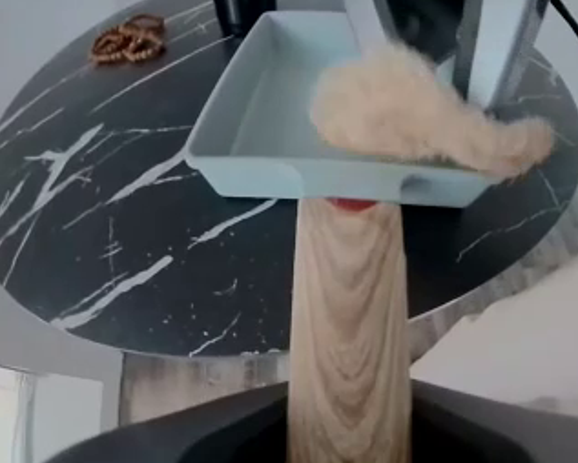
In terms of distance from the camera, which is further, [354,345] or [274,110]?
[274,110]

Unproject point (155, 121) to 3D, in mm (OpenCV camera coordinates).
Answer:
(-112, -90, 217)

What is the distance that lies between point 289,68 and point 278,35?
4.8cm

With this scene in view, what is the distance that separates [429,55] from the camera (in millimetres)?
116

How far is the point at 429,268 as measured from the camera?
128 millimetres

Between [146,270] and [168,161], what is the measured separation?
81 millimetres

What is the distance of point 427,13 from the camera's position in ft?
0.34

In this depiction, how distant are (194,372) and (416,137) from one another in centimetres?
84.5

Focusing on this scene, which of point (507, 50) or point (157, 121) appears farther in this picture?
point (157, 121)

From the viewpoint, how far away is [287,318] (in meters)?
0.12

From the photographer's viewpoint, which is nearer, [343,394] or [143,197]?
[343,394]

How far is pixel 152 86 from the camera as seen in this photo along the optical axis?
9.91 inches

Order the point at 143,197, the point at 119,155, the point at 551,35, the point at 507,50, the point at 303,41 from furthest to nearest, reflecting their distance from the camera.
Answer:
the point at 551,35 → the point at 303,41 → the point at 119,155 → the point at 143,197 → the point at 507,50

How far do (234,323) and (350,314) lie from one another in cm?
6.2

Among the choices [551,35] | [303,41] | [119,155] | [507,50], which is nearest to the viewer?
[507,50]

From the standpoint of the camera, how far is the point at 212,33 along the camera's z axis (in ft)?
1.02

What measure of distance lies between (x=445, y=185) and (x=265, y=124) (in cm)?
12.4

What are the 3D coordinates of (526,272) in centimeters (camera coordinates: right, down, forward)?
(88.1, 15.4, 78.9)

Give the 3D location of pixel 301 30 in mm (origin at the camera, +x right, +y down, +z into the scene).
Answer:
(5, -189, 228)

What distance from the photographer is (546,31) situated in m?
0.61

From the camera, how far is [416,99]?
67mm

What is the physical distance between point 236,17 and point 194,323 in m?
0.32

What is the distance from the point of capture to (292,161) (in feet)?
0.41
